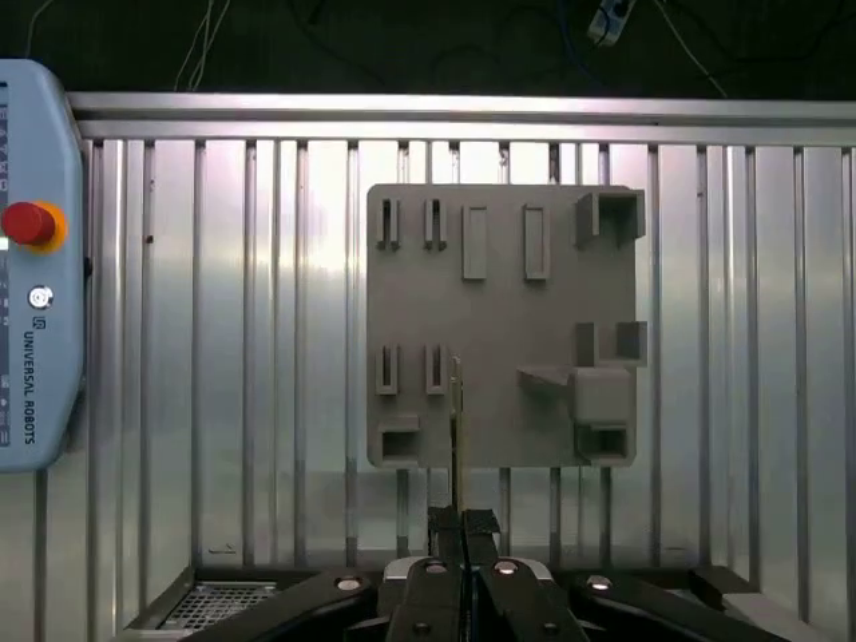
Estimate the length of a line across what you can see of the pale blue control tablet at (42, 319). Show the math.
Physical span ≈ 28.8 cm
Endpoints: (42, 66), (42, 467)
Span in pixels = 467 - 66 = 401 px
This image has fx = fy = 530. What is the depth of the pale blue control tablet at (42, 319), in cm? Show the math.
Depth = focal length * physical span / span in pixels = 530 * 28.8 / 401 = 38.1 cm
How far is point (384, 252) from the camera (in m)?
0.407
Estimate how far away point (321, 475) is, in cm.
40.9
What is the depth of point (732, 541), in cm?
41.4
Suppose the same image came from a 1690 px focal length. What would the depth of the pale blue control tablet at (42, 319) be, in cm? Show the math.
Depth = focal length * physical span / span in pixels = 1690 * 28.8 / 401 = 121.4 cm
